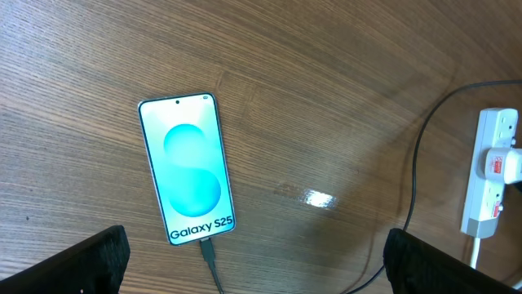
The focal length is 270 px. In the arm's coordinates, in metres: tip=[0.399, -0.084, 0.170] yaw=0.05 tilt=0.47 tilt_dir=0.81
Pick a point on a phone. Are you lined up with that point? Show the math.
Phone: pixel (180, 118)
Where the gripper would land: (198, 157)
Error right in the image ≈ -0.015 m
Error up in the image ≈ 0.038 m
Image right, in the arm's axes = (cos(yaw), sin(yaw)) = (cos(0.05), sin(0.05)) = (0.999, 0.050)
Image up, in the arm's axes = (-sin(yaw), cos(yaw)) = (-0.050, 0.999)
Move = error right × image right + error up × image up = -0.015 × (0.999, 0.050) + 0.038 × (-0.050, 0.999) = (-0.017, 0.037) m
New position = tip + move = (0.399, -0.084) + (-0.017, 0.037) = (0.382, -0.047) m
Distance to move = √((-0.017)² + 0.037²) = 0.041 m
Lined up (within 0.02 m)? 0.041 ≥ 0.02, so no
